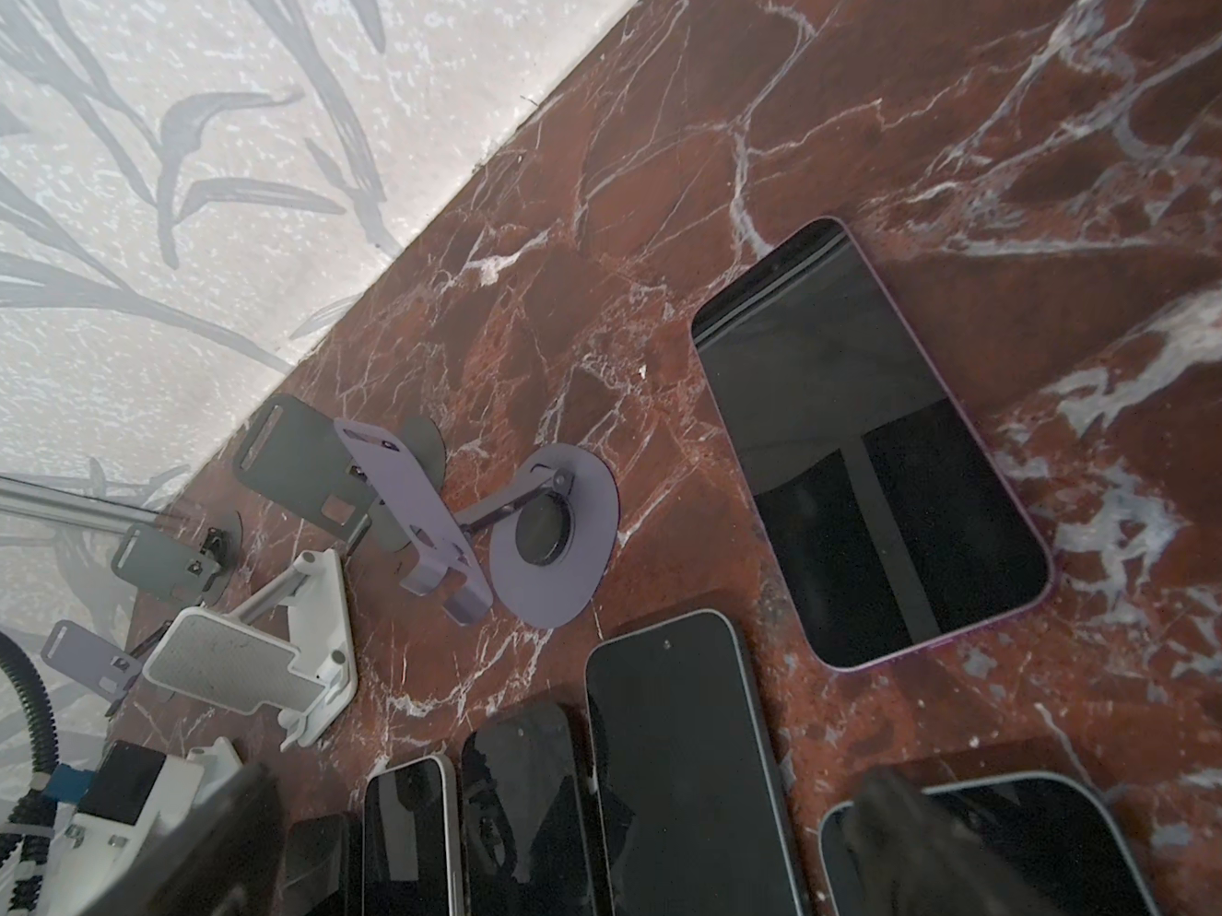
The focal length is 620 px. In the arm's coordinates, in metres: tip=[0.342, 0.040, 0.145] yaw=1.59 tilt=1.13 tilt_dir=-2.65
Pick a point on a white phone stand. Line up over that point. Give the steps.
White phone stand: at (261, 665)
Spot straight below the gripper: (886, 788)
Offset right in the image ≈ -0.319 m
Offset up in the image ≈ 0.055 m
Image right, in the arm's axes = (cos(yaw), sin(yaw)) = (cos(1.59), sin(1.59)) = (-0.019, 1.000)
Image up, in the arm's axes = (-sin(yaw), cos(yaw)) = (-1.000, -0.019)
Move = offset right * image right + offset up * image up = -0.319 * (-0.019, 1.000) + 0.055 * (-1.000, -0.019) = (-0.049, -0.320) m
Goal = tip + move = (0.342, 0.040) + (-0.049, -0.320) = (0.293, -0.280) m
Distance to move = sqrt((-0.049)^2 + (-0.320)^2) = 0.324 m
Lined up before moving (within 0.02 m)? 0.324 >= 0.02, so no
